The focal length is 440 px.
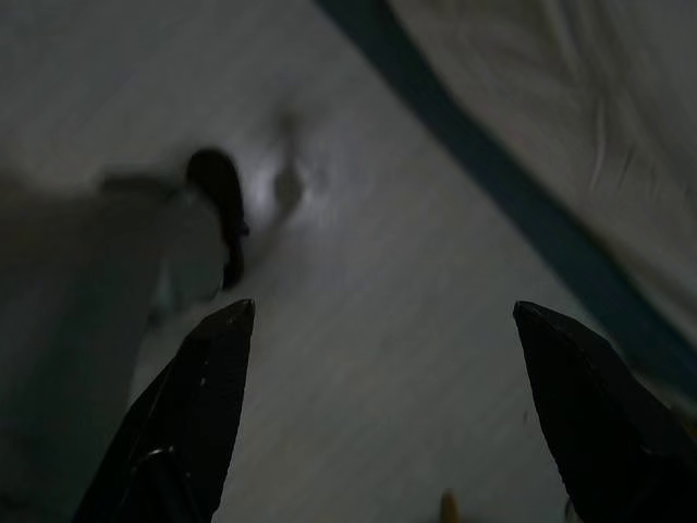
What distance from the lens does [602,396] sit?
0.076 meters

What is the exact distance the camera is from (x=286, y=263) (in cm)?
63.6

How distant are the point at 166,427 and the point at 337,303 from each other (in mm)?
592

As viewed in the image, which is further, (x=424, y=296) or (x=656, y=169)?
(x=424, y=296)

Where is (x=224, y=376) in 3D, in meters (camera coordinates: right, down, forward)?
(-0.025, 0.024, 0.089)

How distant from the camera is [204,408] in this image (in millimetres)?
79

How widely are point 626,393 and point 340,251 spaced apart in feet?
1.876

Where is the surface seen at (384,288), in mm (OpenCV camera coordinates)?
(52, 48, 664)

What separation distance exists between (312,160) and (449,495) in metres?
0.615

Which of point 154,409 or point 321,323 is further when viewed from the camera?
point 321,323

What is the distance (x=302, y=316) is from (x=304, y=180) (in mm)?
199

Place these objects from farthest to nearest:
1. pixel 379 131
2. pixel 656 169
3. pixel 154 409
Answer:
pixel 379 131
pixel 656 169
pixel 154 409

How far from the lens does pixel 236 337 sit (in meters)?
0.097

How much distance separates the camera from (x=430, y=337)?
68.7 cm

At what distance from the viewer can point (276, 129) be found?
597 millimetres

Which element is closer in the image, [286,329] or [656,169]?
[656,169]

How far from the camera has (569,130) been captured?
42.2 cm

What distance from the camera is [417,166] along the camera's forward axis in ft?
2.011

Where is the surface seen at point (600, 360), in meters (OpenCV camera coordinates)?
(0.046, 0.019, 0.082)

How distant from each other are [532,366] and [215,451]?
7.3 centimetres

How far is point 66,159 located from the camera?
56.8cm

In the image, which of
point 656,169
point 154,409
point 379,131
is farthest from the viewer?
point 379,131

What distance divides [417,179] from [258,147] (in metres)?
0.221
